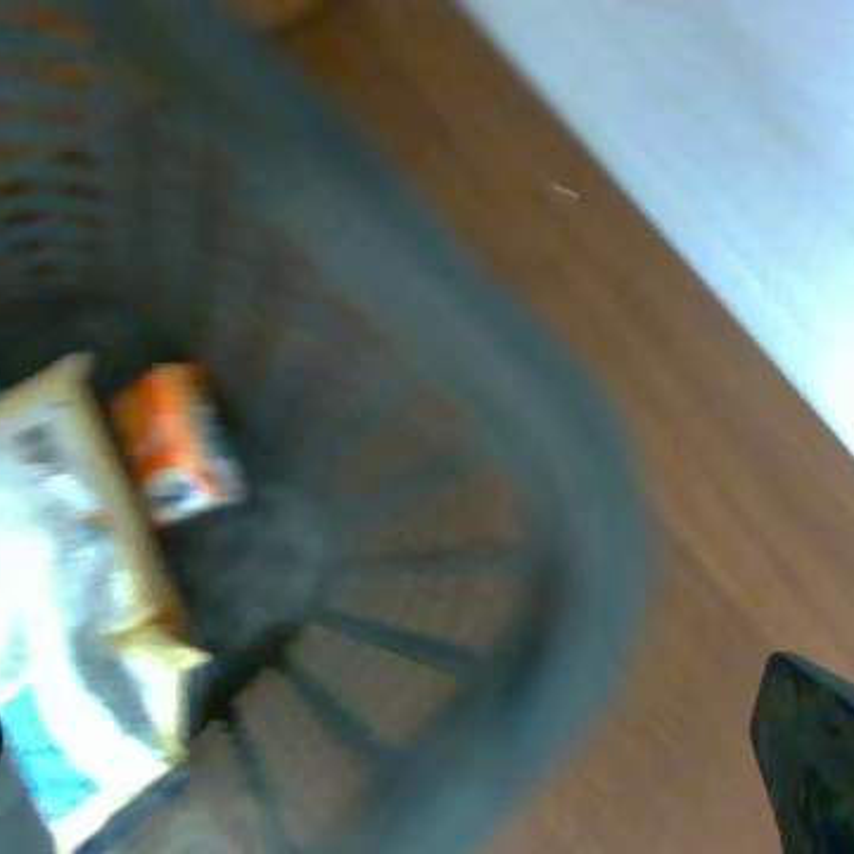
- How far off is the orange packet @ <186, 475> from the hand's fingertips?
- Distance is 0.282 m.
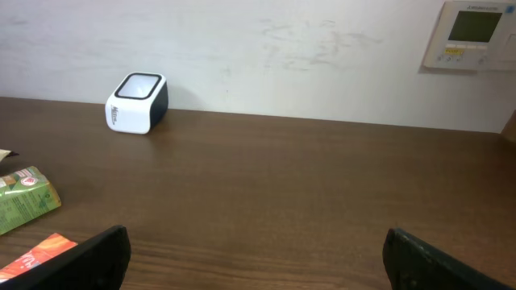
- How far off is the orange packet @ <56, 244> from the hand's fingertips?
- Distance is 0.256 m.
